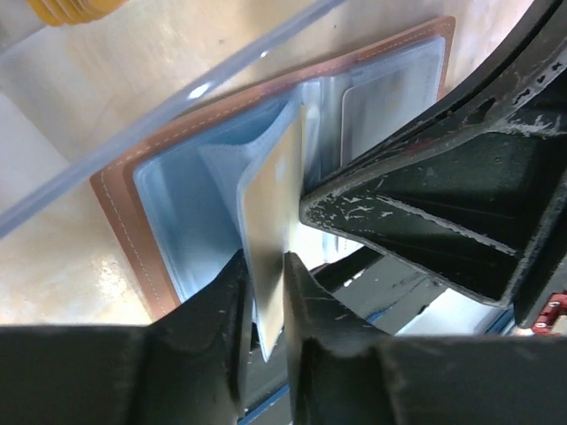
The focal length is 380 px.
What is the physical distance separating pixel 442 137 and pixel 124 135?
9.1 centimetres

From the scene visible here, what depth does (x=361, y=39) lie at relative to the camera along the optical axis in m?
0.14

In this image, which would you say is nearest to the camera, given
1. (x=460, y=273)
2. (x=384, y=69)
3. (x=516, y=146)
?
(x=516, y=146)

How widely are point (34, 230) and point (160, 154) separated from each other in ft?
0.14

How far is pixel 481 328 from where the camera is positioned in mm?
554

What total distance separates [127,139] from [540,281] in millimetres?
125

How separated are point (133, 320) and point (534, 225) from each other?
0.14 m

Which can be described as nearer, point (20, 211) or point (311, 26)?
point (20, 211)

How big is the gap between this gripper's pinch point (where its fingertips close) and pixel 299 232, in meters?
0.03

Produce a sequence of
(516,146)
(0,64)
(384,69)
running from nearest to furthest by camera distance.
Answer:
(0,64) < (516,146) < (384,69)

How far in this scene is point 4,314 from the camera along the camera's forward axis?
111mm

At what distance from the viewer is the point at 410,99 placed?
176mm

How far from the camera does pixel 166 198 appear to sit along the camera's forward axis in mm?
124

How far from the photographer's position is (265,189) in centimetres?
12.6

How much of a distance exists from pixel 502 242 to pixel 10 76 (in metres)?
0.14

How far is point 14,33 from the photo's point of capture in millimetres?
79

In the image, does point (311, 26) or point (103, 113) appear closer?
point (103, 113)

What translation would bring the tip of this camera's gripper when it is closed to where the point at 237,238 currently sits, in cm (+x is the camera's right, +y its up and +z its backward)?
(-1.2, 0.9, -0.6)

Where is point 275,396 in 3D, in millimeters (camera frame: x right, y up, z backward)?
(-5, -121, -251)

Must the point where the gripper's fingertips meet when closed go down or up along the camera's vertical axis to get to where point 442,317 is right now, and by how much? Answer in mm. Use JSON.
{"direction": "down", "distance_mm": 90}

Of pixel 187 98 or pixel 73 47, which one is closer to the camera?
pixel 73 47

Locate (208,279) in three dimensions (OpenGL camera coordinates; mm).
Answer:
(-31, -28, -156)

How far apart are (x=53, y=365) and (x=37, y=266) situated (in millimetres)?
96

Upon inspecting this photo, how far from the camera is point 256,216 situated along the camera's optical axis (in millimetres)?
123

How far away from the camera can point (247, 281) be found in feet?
0.39

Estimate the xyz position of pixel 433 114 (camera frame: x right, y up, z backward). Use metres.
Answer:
(0.050, 0.033, -0.130)

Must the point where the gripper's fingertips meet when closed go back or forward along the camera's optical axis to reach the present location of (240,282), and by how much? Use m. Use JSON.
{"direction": "back", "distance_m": 0.040}
